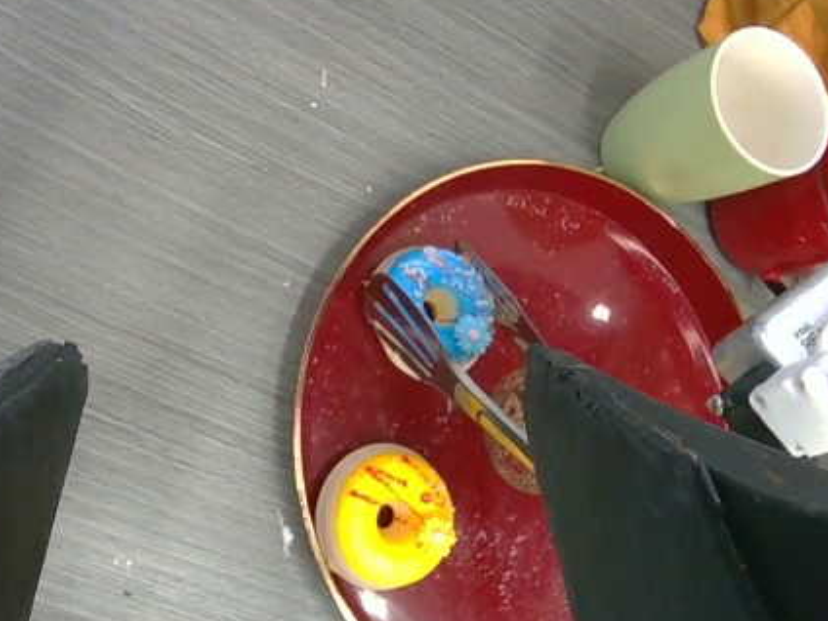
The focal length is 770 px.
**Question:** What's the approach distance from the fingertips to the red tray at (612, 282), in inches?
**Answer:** around 8.2 inches

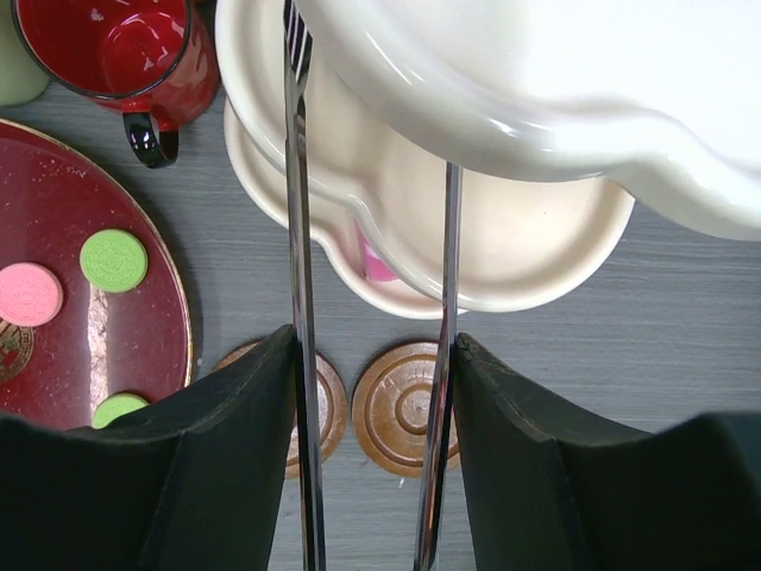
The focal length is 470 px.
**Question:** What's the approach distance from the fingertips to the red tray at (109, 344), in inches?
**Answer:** around 3.9 inches

